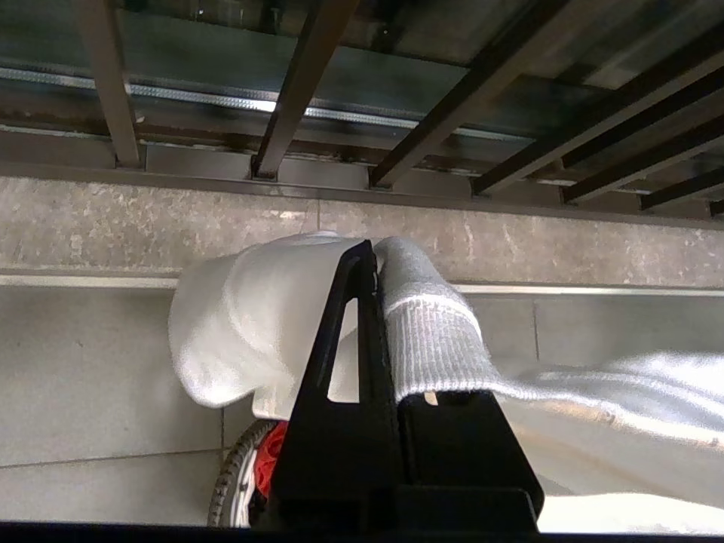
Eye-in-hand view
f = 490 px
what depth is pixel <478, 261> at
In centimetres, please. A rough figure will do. 66 cm
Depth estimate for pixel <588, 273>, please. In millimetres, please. 734 mm
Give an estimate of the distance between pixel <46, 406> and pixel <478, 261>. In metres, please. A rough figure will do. 0.64 m
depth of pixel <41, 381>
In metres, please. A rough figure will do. 0.68 m
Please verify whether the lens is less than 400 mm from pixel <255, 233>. no
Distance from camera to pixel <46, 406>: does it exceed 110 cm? no
